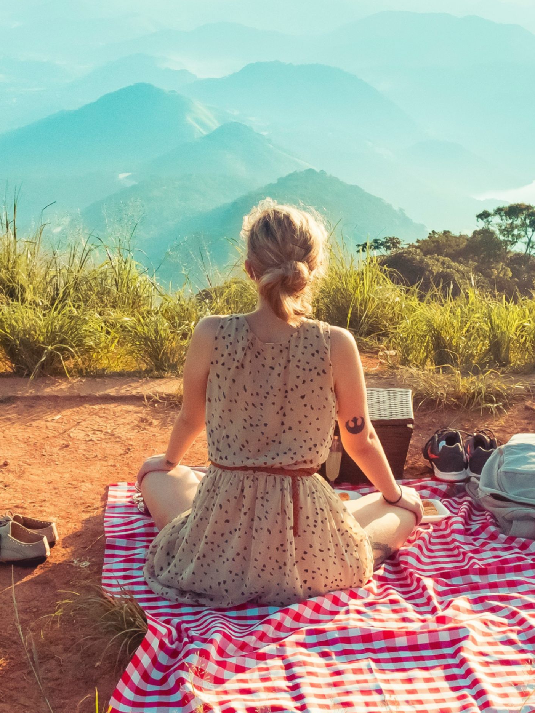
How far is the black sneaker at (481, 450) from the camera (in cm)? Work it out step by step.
Edges: (492, 433), (468, 470)
Actual size across the line of sight ≈ 21.0 cm
Apparent size = √((492 − 468)² + (470 − 433)²) = 44 px
Focal length ≈ 890 px
Distance from the camera = focal length × actual size / apparent size = 890 × 21.0 / 44 = 424.8 cm
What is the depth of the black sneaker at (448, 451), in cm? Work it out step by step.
Edges: (445, 428), (445, 481)
Actual size across the line of sight ≈ 24.8 cm
Apparent size = 481 − 428 = 53 px
Distance from the camera = focal length × actual size / apparent size = 890 × 24.8 / 53 = 416.5 cm
